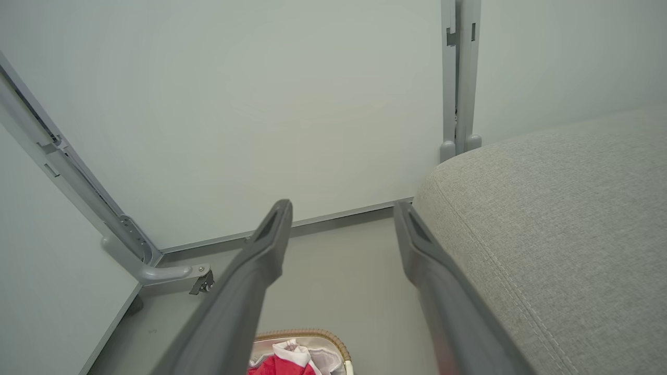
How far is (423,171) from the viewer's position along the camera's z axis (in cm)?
72.7

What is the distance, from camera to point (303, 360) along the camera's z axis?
0.392 metres

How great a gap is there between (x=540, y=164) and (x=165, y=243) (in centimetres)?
99.1

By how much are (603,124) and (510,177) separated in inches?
7.69

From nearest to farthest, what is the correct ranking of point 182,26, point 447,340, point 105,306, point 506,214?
1. point 447,340
2. point 506,214
3. point 182,26
4. point 105,306

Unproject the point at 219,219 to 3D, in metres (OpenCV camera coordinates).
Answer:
(-0.352, 0.097, 0.787)

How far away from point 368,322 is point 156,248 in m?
0.732

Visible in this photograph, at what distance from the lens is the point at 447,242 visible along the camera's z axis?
32.5 cm

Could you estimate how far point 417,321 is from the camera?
21.28 inches

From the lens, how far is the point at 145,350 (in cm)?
63.9

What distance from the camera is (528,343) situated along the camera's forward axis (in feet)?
0.667

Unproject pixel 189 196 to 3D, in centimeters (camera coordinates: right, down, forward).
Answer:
(-42.0, 2.6, 74.1)

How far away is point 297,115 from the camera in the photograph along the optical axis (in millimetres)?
631

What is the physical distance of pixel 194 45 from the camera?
21.22 inches

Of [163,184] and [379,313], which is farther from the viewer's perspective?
[163,184]

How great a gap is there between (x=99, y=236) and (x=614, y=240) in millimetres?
956

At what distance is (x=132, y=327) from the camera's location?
709 mm

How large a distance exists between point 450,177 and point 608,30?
0.600 metres

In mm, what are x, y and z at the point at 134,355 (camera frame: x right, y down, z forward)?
(-514, 434, 633)

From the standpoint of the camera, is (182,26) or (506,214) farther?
(182,26)

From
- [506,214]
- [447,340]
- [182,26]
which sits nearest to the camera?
[447,340]

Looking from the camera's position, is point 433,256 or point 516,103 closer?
point 433,256

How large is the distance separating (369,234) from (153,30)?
0.738 meters
